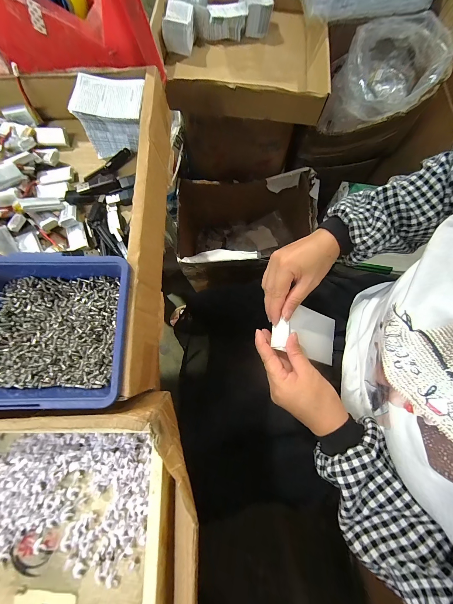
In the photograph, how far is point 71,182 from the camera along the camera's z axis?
275 mm

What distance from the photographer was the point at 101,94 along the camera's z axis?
9.66 inches

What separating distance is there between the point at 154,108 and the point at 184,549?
0.409m

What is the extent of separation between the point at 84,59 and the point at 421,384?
1.589ft

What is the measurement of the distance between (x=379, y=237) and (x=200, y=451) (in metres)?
0.422

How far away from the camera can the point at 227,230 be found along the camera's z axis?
3.116ft

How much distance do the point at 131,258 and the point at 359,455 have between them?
0.281m

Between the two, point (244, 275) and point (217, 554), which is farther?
point (217, 554)

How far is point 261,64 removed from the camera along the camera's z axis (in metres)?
0.513

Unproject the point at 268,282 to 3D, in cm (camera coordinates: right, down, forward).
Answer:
(5.7, -2.6, 30.5)

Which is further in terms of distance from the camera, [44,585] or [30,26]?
[30,26]

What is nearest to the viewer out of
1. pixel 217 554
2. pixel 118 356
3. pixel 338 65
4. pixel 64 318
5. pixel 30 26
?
pixel 118 356

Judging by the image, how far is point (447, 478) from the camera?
0.531 ft

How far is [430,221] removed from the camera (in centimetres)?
26.6

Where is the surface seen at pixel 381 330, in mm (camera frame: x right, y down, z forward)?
(152, 28, 223)

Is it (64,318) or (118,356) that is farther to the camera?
(64,318)

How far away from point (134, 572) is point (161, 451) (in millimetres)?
107

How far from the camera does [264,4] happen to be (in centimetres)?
50.3

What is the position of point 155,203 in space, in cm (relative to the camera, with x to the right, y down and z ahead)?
(-7.5, -10.5, 24.1)

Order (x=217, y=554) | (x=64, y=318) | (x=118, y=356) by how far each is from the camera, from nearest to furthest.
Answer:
(x=118, y=356) → (x=64, y=318) → (x=217, y=554)

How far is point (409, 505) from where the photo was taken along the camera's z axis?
20.6 cm

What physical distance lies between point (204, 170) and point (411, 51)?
22.73 inches

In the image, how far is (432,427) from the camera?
0.174m
